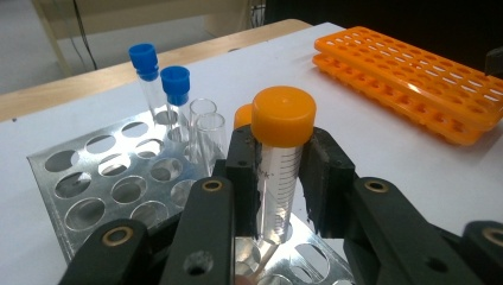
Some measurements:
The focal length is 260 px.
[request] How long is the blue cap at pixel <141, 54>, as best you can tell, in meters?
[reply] 0.022 m
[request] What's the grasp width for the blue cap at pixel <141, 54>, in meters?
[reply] 0.015 m
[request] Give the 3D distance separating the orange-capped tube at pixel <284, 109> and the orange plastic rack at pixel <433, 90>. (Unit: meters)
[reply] 0.305 m
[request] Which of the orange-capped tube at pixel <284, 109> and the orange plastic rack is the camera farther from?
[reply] the orange plastic rack
